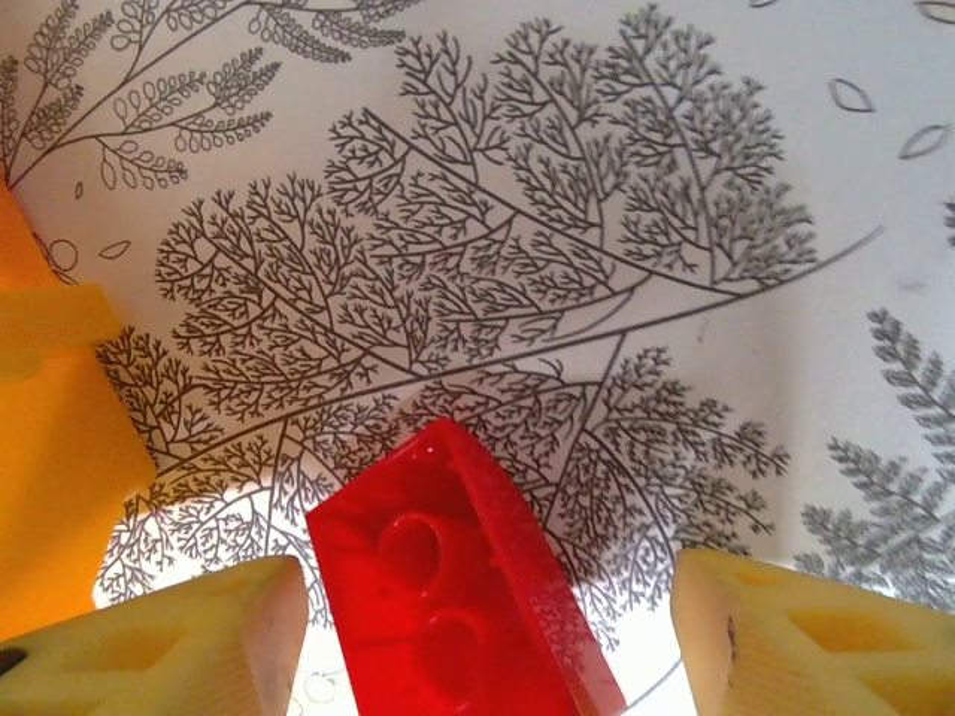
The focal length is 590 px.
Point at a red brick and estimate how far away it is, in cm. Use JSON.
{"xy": [449, 583], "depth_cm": 8.7}
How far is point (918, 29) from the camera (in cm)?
8.0
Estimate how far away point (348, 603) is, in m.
0.09
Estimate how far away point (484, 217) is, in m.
0.09
